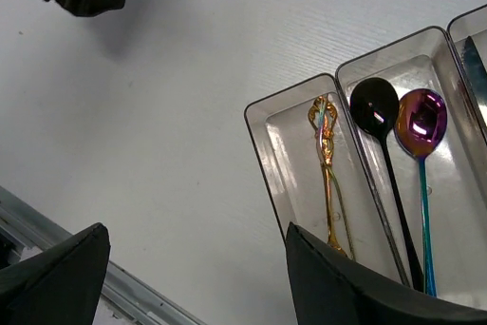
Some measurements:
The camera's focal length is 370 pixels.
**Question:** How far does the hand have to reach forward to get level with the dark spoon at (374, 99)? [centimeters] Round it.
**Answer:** 18

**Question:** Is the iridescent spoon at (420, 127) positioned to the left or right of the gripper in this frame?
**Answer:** right

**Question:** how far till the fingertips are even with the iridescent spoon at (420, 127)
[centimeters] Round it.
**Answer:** 15

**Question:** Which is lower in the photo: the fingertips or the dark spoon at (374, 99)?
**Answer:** the fingertips

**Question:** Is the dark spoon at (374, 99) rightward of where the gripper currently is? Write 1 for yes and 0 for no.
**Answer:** 1

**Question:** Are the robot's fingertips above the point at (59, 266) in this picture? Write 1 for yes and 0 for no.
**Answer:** 1

